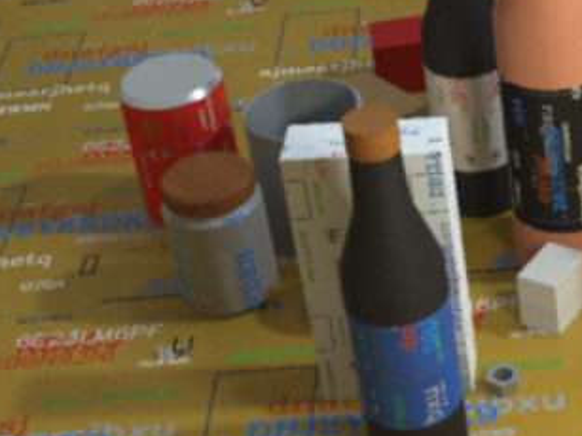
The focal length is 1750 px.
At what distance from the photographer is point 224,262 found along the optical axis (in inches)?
45.57

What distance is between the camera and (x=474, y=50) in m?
1.160

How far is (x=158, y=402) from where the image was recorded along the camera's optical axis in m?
1.125

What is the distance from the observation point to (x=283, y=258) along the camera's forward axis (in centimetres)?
123.4

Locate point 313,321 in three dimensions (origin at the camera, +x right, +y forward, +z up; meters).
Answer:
(0.014, 1.063, -0.062)

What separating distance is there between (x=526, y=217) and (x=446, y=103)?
0.101 m

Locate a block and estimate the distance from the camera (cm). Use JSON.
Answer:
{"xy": [399, 54], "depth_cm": 137.3}

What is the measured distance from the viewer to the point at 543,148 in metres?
1.103

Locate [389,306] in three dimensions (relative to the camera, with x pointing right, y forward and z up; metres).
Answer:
(0.053, 0.954, -0.048)

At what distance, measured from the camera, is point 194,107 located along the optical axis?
4.012ft

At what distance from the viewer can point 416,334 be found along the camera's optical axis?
966mm

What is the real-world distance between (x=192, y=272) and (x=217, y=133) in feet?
0.403

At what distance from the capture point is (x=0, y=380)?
117.1 centimetres

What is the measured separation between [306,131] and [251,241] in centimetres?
15.8

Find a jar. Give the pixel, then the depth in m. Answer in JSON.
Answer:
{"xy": [218, 234], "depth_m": 1.145}
